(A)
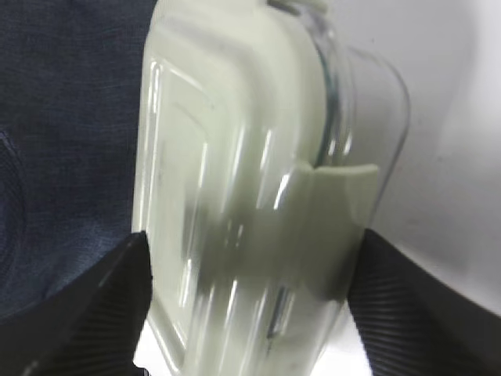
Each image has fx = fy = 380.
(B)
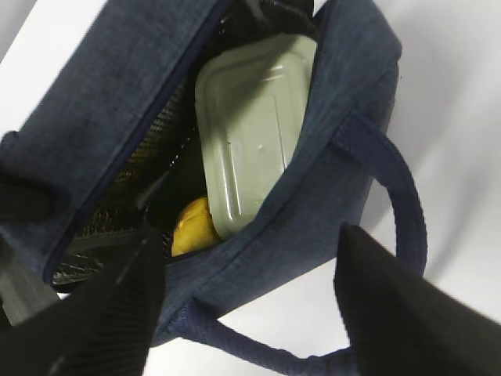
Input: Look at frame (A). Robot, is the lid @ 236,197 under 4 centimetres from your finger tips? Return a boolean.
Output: true
